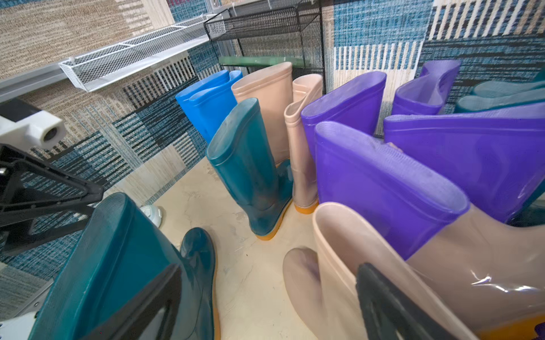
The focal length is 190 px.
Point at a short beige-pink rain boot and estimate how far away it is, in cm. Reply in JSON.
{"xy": [332, 291], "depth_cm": 16.6}
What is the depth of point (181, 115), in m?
0.705
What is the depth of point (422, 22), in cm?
43.2
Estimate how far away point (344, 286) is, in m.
0.141
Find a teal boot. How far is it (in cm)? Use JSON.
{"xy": [258, 184], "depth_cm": 37.0}
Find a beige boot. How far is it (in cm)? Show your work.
Location: (311, 84)
Edge pixels: (298, 211), (304, 75)
Apparent span = √((304 - 298)² + (211 - 75)²) = 136 px
Real span ≈ 29.0 cm
Depth = focal length × real span / apparent span = 190 × 29.0 / 136 = 40.5 cm
